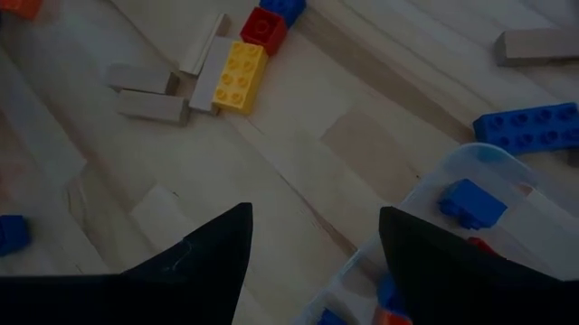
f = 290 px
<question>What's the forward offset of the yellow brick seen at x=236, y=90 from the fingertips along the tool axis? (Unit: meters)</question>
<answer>0.180m.</answer>
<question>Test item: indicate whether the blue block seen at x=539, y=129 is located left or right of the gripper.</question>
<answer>Right.</answer>
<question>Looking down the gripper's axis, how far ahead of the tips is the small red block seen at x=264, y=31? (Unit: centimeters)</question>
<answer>20.2cm.</answer>
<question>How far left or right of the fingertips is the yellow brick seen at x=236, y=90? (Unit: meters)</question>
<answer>Left by 0.062m.</answer>
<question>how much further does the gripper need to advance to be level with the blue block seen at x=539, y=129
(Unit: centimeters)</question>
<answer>11.5cm.</answer>
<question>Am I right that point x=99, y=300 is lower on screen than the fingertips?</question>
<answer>Yes.</answer>
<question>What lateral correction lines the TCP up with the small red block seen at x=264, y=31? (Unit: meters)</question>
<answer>Left by 0.036m.</answer>
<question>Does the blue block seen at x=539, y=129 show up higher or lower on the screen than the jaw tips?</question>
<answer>Higher.</answer>
